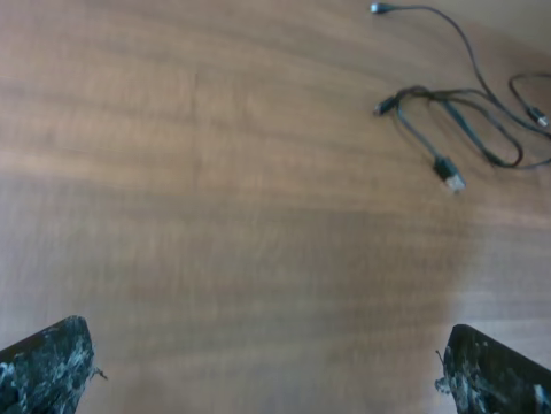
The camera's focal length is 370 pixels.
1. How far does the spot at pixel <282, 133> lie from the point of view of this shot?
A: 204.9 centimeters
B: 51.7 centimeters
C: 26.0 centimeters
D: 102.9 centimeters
C
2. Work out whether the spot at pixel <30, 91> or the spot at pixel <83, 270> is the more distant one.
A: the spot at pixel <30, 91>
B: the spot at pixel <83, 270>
A
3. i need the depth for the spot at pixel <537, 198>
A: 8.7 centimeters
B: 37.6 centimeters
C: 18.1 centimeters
B
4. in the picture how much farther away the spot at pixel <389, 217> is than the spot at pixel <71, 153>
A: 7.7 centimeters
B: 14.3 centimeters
A
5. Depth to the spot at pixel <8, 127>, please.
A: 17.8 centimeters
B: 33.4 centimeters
A
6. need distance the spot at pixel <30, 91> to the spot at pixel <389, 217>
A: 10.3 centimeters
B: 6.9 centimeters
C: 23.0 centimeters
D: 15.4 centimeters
C
